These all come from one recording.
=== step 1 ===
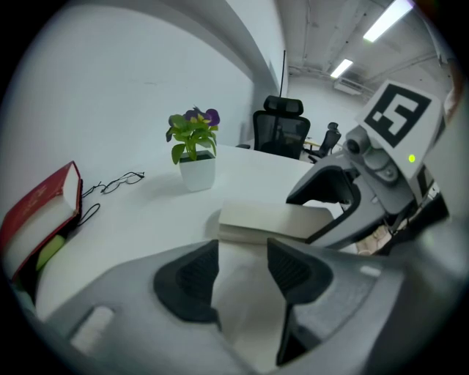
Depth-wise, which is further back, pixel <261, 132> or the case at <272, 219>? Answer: Pixel <261, 132>
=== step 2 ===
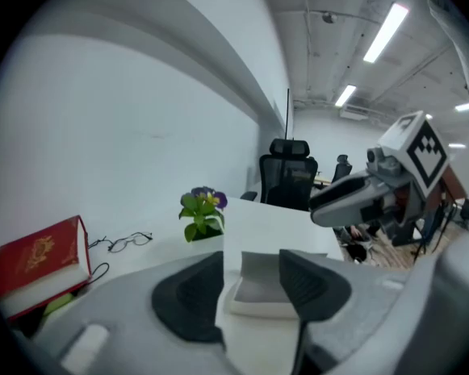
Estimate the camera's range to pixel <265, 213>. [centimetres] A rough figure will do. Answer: ~45 centimeters
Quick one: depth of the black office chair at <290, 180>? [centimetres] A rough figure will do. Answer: ~96 centimeters
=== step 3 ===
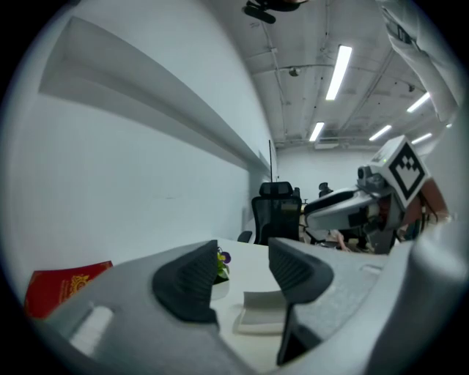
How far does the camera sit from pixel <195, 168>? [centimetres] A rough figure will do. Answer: ~57 centimeters
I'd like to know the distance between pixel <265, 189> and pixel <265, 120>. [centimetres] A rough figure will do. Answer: ~175 centimeters
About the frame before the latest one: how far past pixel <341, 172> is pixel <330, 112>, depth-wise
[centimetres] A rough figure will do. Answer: ~131 centimeters
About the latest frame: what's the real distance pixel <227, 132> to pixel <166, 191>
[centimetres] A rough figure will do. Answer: ~52 centimeters
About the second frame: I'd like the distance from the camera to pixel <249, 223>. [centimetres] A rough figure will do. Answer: ~39 centimeters
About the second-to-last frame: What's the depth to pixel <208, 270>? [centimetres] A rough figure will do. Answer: ~7 centimeters
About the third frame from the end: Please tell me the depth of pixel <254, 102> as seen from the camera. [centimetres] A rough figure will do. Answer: ~102 centimeters
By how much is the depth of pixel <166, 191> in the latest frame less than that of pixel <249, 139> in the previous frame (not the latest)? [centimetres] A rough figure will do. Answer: 59 centimeters
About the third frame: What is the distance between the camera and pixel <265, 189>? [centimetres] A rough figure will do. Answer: ~110 centimeters
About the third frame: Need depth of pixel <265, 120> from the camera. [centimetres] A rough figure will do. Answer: ~208 centimeters
